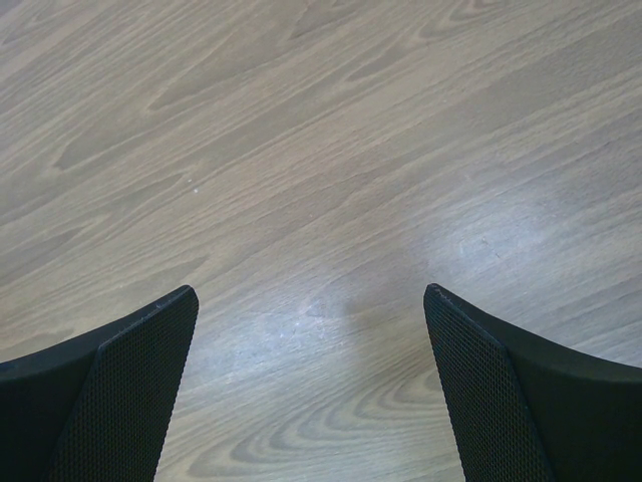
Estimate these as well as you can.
When point column 98, row 111 and point column 223, row 241 are compared by camera distance, the farther is point column 98, row 111.
From the look of it, point column 339, row 114 is 27.8 cm from the camera.
Checking point column 43, row 459 against point column 219, row 377, the farther from the camera turns out to be point column 219, row 377.
Between point column 626, row 194 and point column 176, row 113, the more distant from the lens is point column 176, row 113.
The segment joining point column 176, row 113 and point column 43, row 459 has a length of 30.0 cm.
From point column 626, row 194 to point column 223, row 241 it is 25.4 cm.
The 3D distance between point column 339, row 114 and point column 219, row 377 comes to 20.1 cm.
